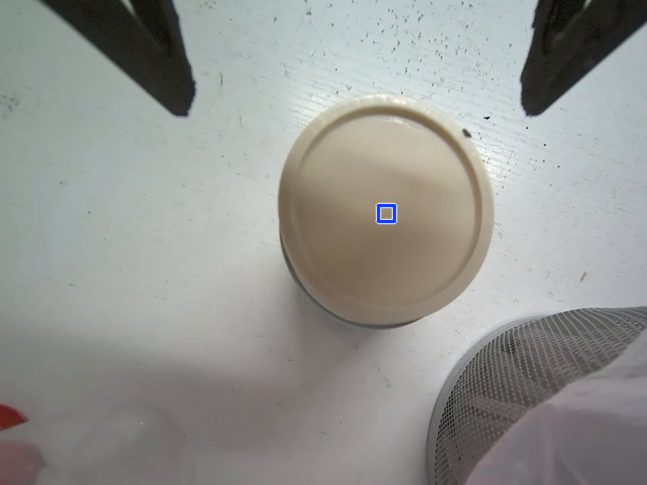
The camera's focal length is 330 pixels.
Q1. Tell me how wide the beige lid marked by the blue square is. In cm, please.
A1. 7.9 cm

